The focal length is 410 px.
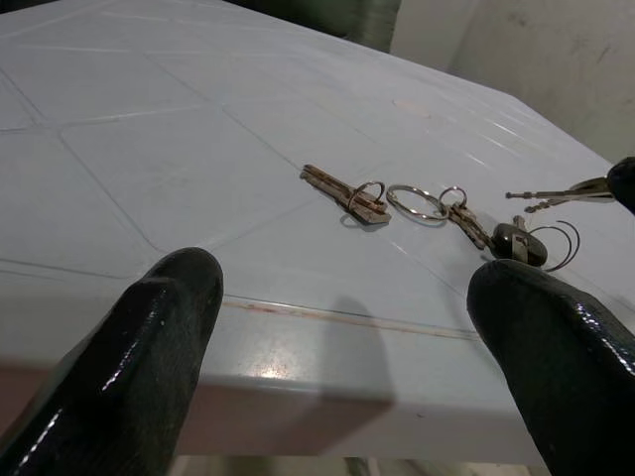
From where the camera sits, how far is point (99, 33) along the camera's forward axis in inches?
13.26

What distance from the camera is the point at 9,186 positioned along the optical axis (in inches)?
5.86

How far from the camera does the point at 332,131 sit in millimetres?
321

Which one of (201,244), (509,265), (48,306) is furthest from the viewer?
(201,244)

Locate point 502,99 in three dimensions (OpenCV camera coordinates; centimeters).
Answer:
(34.6, -26.5, 77.0)

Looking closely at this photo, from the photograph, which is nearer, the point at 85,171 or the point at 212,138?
the point at 85,171

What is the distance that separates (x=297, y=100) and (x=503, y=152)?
0.245m

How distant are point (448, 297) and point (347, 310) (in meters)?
0.058

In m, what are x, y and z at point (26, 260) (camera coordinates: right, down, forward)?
(-0.093, 0.007, 0.124)

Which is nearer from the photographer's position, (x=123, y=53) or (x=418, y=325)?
(x=418, y=325)

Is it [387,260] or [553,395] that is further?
[387,260]

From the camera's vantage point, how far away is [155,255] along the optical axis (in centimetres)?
14.5

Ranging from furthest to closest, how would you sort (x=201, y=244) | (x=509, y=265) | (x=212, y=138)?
(x=212, y=138), (x=201, y=244), (x=509, y=265)

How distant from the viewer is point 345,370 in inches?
5.16

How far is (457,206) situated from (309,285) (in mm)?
146

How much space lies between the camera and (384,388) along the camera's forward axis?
0.130 meters

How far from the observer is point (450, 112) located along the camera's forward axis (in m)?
0.533

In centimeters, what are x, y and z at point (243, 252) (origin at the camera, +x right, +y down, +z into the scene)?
(-3.2, 0.6, 16.3)

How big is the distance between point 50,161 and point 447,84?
2.216ft

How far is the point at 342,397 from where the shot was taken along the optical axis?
12.5 cm

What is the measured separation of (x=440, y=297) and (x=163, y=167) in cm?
14.6

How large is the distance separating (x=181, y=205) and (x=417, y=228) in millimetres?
130

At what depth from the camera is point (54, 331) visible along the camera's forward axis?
0.108 m
